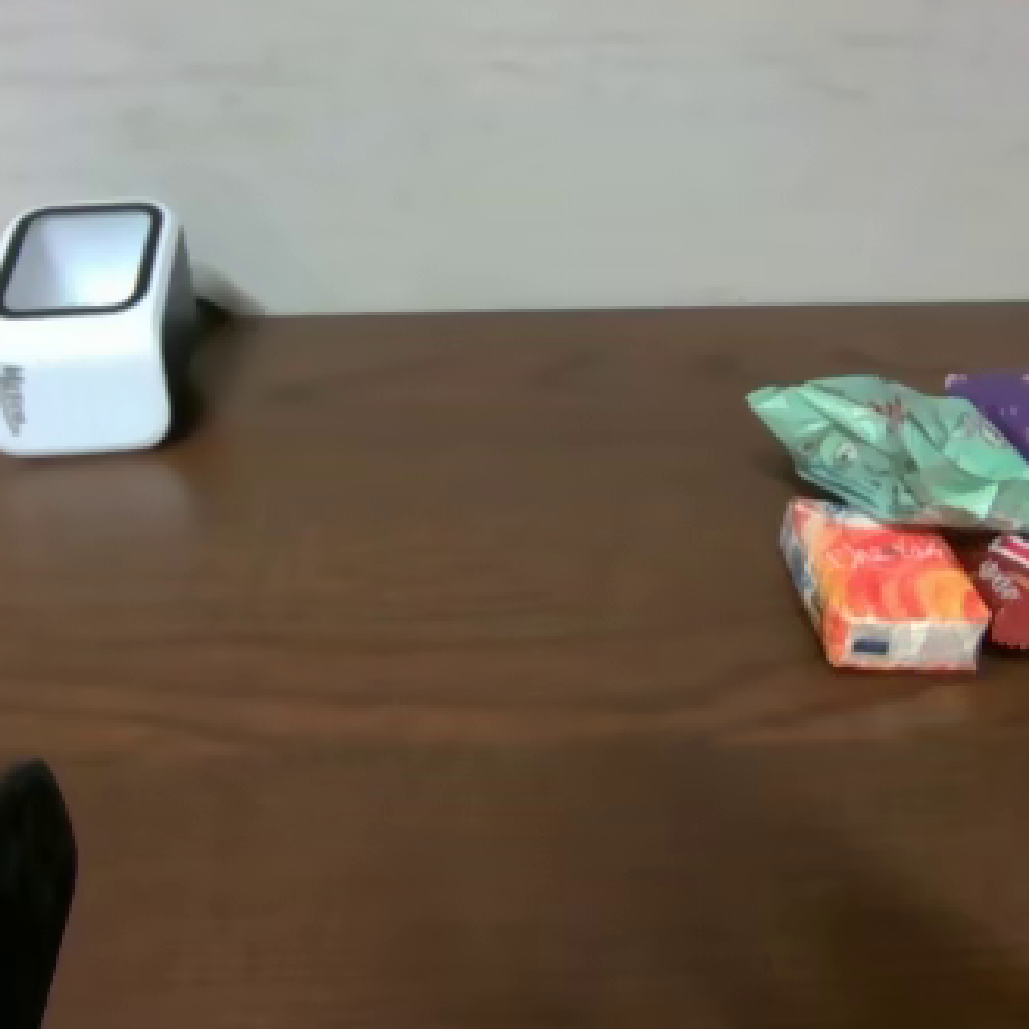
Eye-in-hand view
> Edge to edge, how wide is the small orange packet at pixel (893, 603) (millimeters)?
The small orange packet at pixel (893, 603): about 59 mm.
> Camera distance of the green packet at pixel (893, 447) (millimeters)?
The green packet at pixel (893, 447) sits about 376 mm away.
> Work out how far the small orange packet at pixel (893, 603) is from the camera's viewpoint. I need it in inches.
Around 13.2 in.
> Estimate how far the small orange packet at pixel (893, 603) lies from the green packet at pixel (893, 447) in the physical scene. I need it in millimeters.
roughly 67 mm
